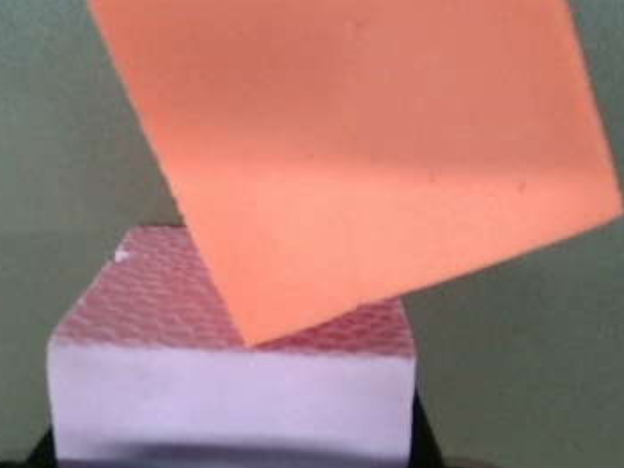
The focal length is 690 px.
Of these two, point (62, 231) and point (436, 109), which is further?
point (62, 231)

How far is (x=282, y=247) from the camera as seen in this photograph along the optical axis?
10.2 cm

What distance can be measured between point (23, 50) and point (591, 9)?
127mm

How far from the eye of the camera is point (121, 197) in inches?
6.43

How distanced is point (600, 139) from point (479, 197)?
1.8cm

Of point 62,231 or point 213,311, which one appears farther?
point 62,231

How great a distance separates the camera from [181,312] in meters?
0.123

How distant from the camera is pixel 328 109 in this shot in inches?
3.73

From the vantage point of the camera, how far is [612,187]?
0.324 feet

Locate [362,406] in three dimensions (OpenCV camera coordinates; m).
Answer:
(0.008, 0.028, 0.115)

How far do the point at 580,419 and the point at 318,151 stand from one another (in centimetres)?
12.6

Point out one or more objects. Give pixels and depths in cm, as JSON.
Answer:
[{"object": "pink cube", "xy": [233, 435], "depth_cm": 11.7}, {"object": "tilted orange cube", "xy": [357, 82], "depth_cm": 9.3}]

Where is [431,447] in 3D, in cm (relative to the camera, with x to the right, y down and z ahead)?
(2.2, 4.0, 13.2)

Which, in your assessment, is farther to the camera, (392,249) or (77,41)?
(77,41)

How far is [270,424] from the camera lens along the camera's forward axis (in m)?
0.116

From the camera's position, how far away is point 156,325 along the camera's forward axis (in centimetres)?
11.8

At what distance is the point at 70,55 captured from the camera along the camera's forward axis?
0.152 m
